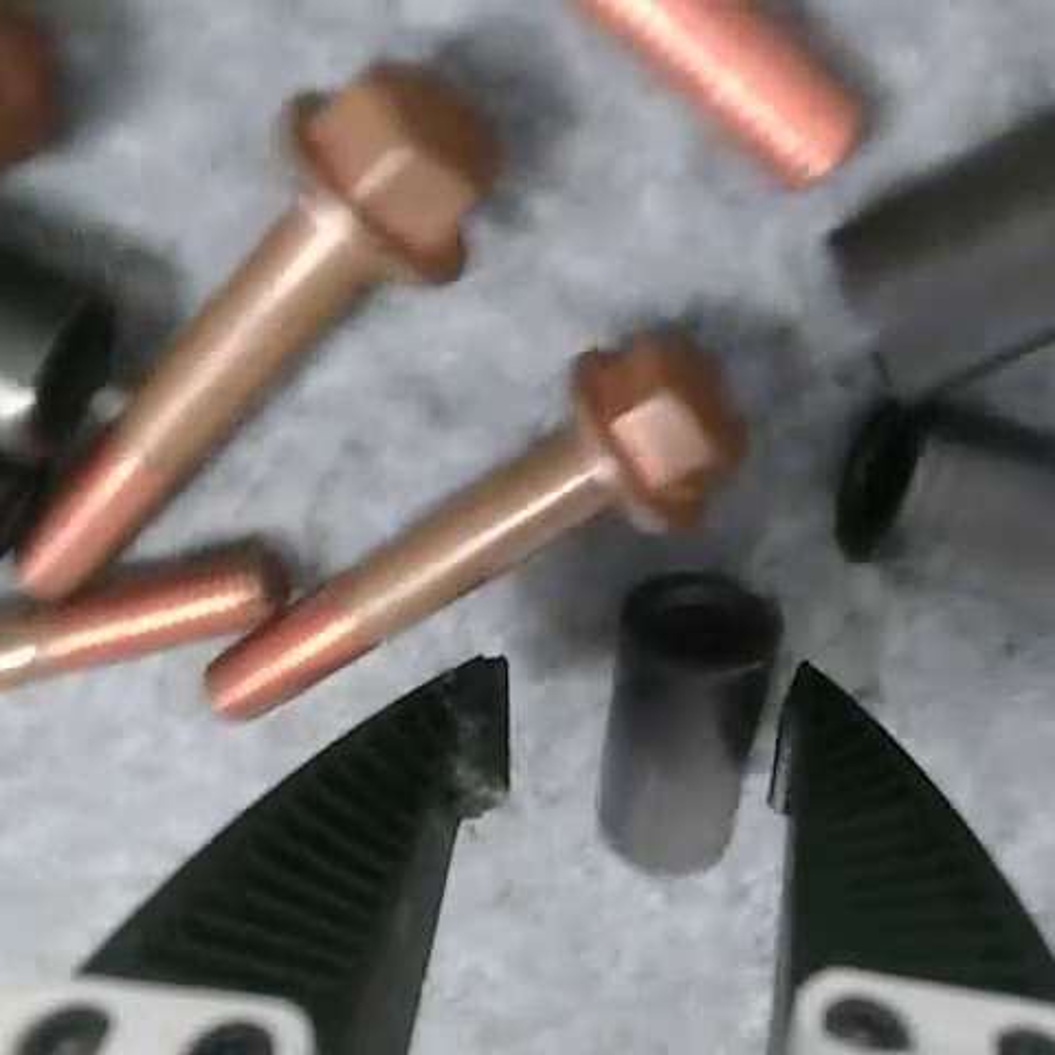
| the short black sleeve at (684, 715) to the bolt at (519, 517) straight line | 3 cm |
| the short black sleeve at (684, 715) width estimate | 2 cm |
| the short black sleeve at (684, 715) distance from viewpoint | 11 cm |
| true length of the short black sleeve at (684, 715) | 4 cm |
